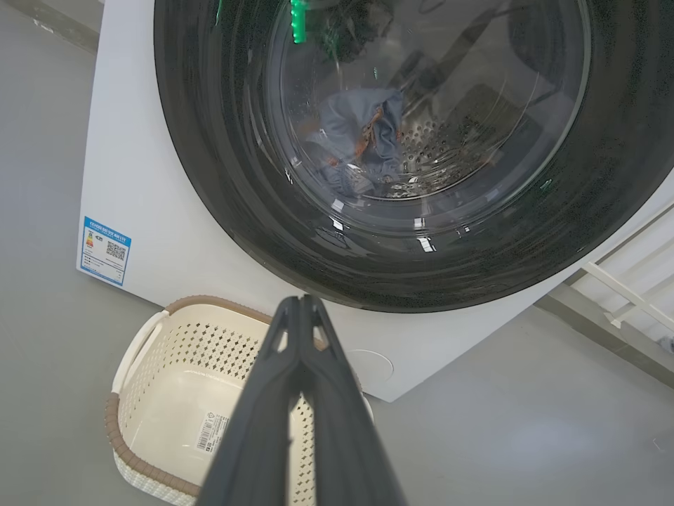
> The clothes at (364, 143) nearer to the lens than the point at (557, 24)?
no
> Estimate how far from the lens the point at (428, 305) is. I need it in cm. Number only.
40.9
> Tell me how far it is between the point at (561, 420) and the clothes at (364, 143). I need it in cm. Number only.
88.3
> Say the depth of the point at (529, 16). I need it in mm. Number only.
278
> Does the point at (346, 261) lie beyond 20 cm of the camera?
yes
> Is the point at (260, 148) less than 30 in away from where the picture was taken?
yes
